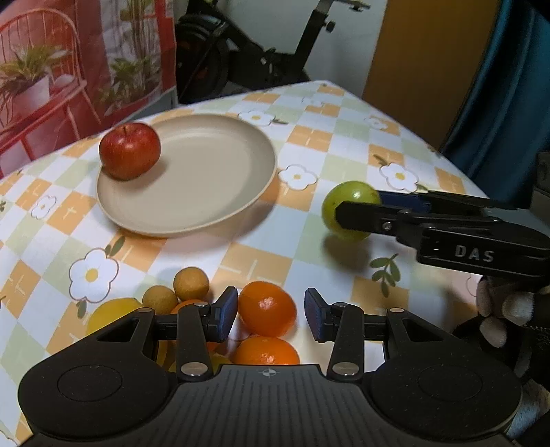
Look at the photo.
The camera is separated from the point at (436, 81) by 0.538 metres.
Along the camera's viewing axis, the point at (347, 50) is 1.017 metres out.
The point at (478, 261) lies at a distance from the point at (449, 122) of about 0.783 metres.
